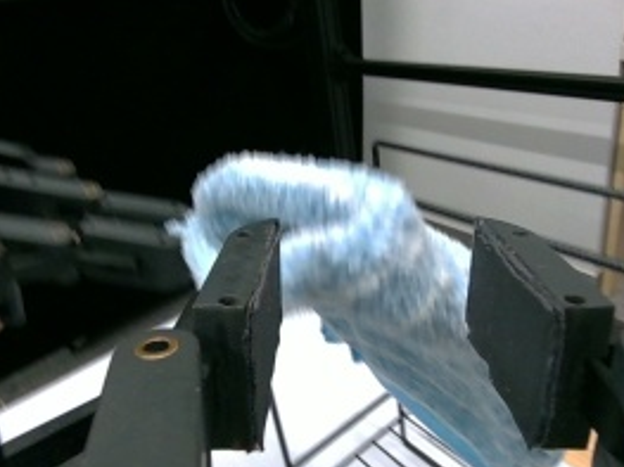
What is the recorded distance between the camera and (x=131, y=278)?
200 mm

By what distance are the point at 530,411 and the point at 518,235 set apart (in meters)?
0.031

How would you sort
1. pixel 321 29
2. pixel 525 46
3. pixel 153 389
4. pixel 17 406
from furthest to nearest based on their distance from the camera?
pixel 321 29
pixel 525 46
pixel 17 406
pixel 153 389

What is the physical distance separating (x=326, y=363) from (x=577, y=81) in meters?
0.770

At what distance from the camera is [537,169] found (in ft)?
4.719

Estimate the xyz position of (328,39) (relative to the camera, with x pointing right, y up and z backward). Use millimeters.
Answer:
(49, 556, -1462)

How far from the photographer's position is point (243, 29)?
1.441 metres

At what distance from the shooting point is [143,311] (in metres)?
1.586

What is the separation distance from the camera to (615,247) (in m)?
1.375

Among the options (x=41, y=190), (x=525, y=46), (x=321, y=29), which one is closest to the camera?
(x=41, y=190)

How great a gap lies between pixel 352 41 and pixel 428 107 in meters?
0.337

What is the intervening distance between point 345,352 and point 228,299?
481mm

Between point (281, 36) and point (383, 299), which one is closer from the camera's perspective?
point (383, 299)

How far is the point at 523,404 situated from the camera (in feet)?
0.263

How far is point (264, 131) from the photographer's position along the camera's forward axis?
1625 mm

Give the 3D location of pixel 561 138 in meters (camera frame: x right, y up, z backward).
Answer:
(0.668, 0.254, -1.347)

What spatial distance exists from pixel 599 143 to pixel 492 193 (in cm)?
37.8

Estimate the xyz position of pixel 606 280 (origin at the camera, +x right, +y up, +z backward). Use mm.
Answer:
(834, -135, -1425)

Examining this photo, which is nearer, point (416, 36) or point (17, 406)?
point (17, 406)

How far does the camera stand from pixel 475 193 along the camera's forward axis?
1.645m

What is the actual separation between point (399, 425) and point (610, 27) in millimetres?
1114

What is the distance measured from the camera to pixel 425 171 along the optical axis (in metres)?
1.778

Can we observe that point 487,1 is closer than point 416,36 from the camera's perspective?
Yes
